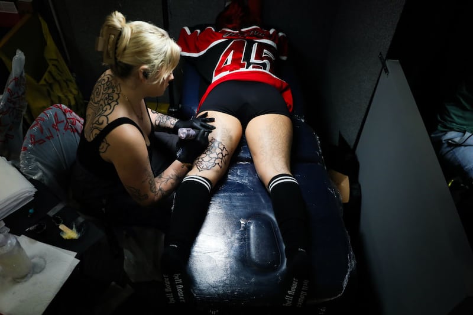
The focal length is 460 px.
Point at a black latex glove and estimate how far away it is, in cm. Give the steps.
Position in the image: (195, 123)
Edge pixels: (174, 125), (214, 120)
Span in the image = √((214 - 174)² + (125 - 120)²) = 40 px
Actual span ≈ 18.0 cm
Distance = focal length · actual span / span in the image = 460 · 18.0 / 40 = 207.0 cm
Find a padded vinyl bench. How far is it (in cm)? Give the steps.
Position in the image: (254, 231)
Edge pixels: (270, 307), (286, 71)
Span in the image = √((286 - 270)² + (307 - 71)²) = 237 px
Actual span ≈ 90.6 cm
Distance = focal length · actual span / span in the image = 460 · 90.6 / 237 = 175.8 cm
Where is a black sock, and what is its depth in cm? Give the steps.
Position in the image: (292, 236)
Edge pixels: (284, 174), (301, 306)
Span in the image = √((301 - 284)² + (306 - 174)²) = 133 px
Actual span ≈ 49.7 cm
Distance = focal length · actual span / span in the image = 460 · 49.7 / 133 = 171.9 cm
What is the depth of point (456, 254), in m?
1.499
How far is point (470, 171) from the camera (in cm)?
187.7
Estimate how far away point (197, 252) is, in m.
1.732
